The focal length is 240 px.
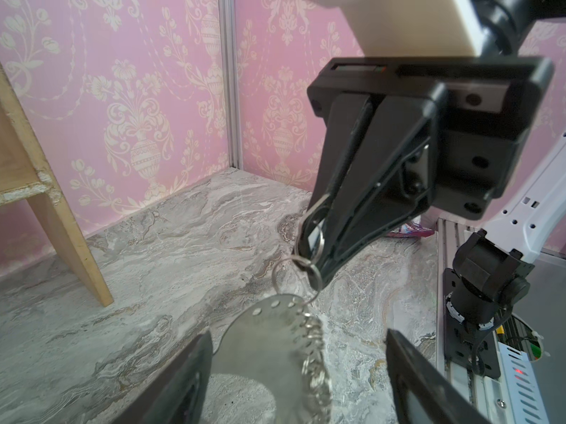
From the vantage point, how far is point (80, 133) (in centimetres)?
52.3

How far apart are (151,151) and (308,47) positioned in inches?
19.98

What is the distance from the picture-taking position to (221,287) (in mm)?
453

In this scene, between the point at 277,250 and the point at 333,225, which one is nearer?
the point at 333,225

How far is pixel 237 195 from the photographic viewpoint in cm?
73.4

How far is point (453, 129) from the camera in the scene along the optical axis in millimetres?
102

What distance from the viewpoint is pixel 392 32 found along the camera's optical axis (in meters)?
0.10

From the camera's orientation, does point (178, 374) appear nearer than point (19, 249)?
Yes

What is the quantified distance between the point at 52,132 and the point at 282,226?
49.3 centimetres

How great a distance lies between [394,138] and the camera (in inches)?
3.67

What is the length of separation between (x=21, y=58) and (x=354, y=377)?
2.329ft

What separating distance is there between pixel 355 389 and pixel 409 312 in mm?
166

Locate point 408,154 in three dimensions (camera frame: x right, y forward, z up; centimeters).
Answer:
(5.2, 9.5, 2.2)

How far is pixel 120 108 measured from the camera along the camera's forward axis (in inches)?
22.46

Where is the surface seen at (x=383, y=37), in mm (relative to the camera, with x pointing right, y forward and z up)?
(48, 108, 77)

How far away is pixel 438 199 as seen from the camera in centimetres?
12.6

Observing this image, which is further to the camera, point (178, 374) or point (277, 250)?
point (277, 250)

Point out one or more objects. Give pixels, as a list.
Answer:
- split ring [285, 272]
